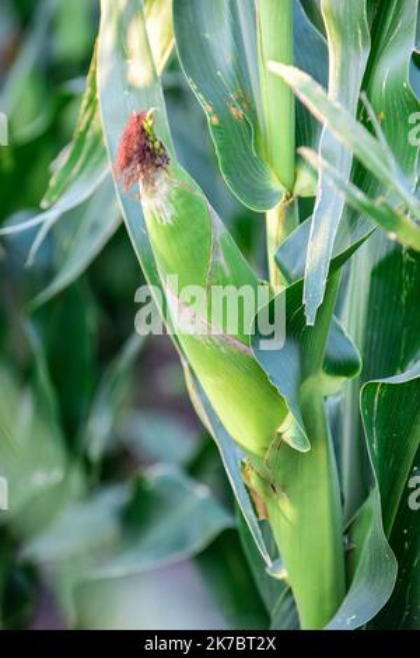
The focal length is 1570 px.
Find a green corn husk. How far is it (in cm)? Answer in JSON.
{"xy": [210, 268], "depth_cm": 101.8}
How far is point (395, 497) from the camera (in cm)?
115.8
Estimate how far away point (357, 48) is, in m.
1.010
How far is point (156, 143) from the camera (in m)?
1.002
